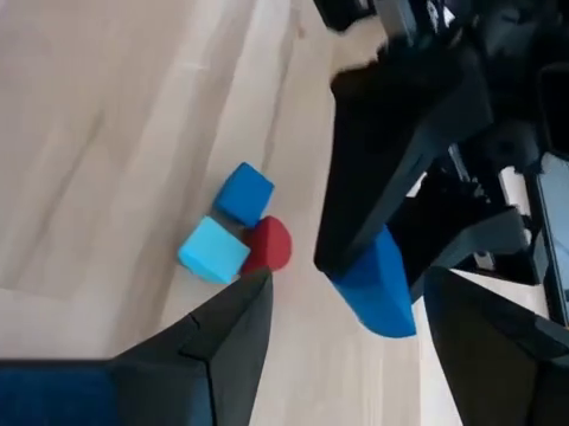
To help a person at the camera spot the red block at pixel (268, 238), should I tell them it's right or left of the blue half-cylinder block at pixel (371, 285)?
left
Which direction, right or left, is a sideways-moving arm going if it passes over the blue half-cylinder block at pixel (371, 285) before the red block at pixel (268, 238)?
left
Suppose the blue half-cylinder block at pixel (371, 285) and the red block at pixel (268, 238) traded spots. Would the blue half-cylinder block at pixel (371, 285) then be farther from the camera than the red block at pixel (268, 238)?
yes
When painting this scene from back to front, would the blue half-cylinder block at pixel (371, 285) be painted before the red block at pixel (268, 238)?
no
